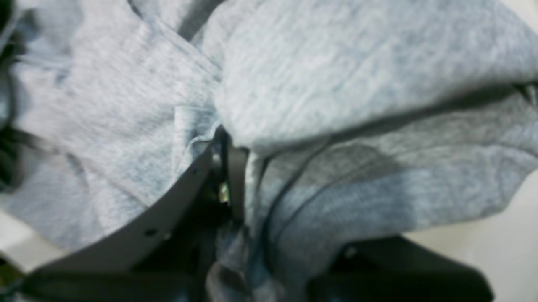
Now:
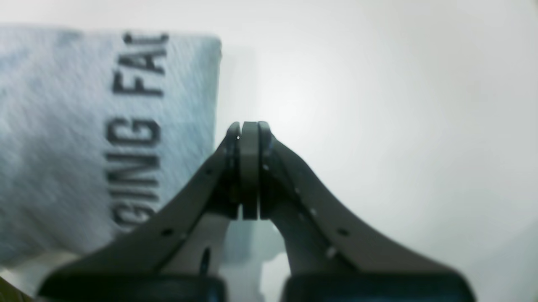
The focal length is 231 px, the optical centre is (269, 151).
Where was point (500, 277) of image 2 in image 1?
out of view
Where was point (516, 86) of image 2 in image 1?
out of view
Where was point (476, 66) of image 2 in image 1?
out of view
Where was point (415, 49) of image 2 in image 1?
out of view
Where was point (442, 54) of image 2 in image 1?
out of view
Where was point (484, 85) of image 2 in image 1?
out of view
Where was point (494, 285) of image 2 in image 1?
out of view
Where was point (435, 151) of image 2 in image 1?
out of view
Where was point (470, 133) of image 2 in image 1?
out of view
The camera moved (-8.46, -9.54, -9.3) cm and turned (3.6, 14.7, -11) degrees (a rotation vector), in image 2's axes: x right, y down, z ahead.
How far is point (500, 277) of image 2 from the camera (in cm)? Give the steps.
Same point in image 1: out of view, so can't triangulate
Depth by eye ≈ 21.6 cm
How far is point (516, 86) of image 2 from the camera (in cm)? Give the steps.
Same point in image 1: out of view, so can't triangulate
Depth by eye ≈ 21.2 cm
